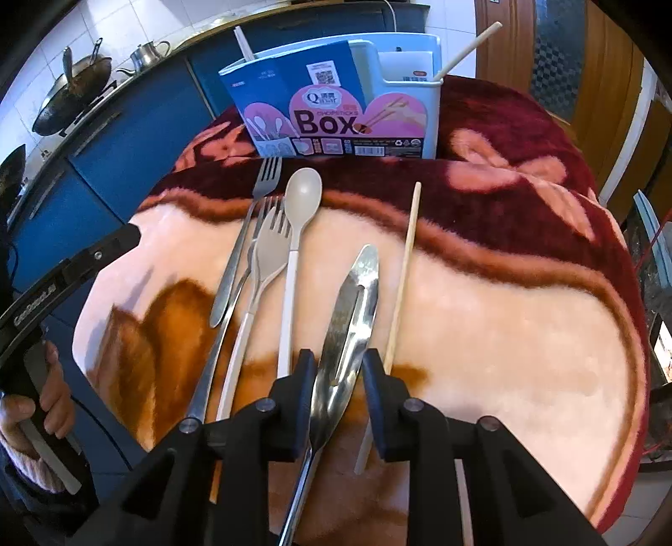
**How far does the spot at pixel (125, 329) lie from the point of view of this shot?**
6.9 in.

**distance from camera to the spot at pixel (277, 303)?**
6.0 in.

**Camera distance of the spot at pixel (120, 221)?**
19.5 in.

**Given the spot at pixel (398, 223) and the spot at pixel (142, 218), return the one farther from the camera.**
The spot at pixel (142, 218).

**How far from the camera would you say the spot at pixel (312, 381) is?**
3.9 in.

